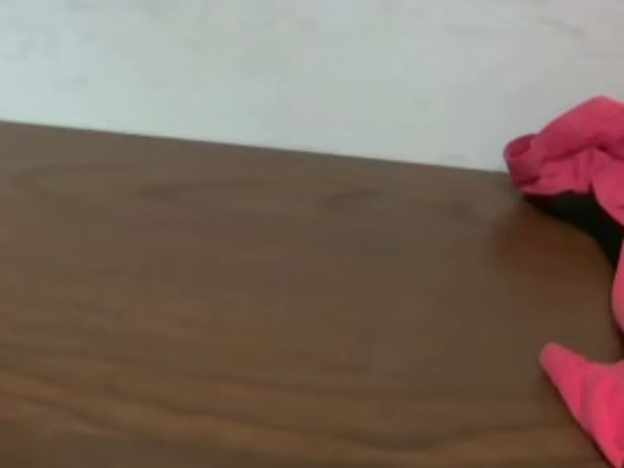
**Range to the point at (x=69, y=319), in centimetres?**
The camera is 38.7 cm from the point at (x=69, y=319).

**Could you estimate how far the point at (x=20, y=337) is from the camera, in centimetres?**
The depth is 36.9 cm.

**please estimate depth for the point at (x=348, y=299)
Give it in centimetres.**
Its depth is about 43.3 cm.

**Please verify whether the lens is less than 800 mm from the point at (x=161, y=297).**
Yes.

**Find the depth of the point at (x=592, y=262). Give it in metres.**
I'd estimate 0.504 m.

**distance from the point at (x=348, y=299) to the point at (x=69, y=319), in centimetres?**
They're about 16.3 cm apart.

